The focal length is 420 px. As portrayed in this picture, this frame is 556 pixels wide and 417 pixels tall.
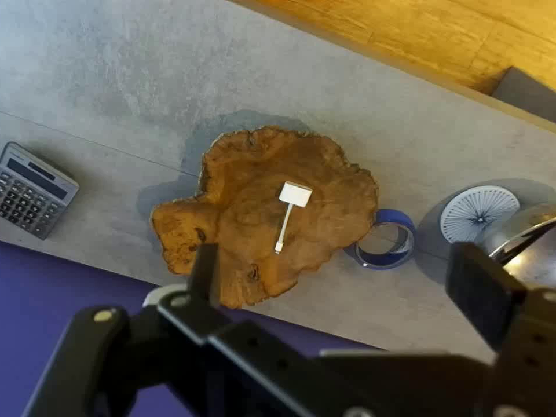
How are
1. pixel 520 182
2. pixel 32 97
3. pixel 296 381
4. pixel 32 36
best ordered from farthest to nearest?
pixel 520 182 → pixel 32 97 → pixel 32 36 → pixel 296 381

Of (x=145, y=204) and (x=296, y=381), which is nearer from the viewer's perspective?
(x=296, y=381)

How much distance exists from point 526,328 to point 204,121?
0.48 m

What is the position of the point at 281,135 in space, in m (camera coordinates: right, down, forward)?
(0.004, -0.084, 0.490)

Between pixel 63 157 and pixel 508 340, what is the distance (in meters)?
0.59

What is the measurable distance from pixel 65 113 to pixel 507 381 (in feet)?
1.86

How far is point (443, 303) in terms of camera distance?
715 millimetres

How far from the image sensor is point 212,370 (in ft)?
0.31

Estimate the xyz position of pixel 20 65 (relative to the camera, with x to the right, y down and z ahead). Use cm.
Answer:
(-30.9, -17.2, 49.4)

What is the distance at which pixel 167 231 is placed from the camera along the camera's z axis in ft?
1.89

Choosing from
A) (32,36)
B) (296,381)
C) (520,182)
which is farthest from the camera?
(520,182)

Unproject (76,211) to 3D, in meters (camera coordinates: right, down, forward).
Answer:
(-0.299, 0.005, 0.613)

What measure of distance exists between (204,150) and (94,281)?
0.985 feet

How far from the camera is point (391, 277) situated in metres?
0.68

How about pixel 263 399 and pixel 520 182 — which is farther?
pixel 520 182

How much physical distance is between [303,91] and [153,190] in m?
0.25

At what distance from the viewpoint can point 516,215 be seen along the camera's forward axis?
556 mm

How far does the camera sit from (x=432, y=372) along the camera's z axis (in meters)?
0.09

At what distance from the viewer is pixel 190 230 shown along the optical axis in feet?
1.94

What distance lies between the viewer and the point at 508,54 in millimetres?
1272

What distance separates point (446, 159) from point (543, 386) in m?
0.53

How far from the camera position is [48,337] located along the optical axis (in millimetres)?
586

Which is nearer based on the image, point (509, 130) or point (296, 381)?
point (296, 381)
